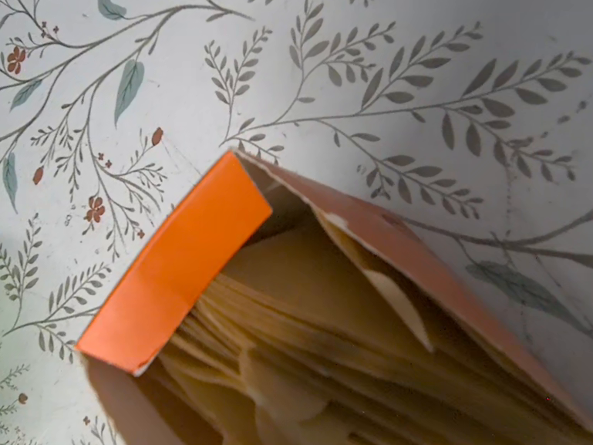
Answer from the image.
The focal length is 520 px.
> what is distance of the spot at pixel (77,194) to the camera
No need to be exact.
roughly 27 centimeters
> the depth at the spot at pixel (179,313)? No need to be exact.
roughly 11 centimeters
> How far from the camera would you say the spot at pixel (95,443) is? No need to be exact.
roughly 26 centimeters
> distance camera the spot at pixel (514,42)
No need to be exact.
roughly 18 centimeters
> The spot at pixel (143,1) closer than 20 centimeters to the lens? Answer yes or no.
no
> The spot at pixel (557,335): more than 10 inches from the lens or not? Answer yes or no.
no
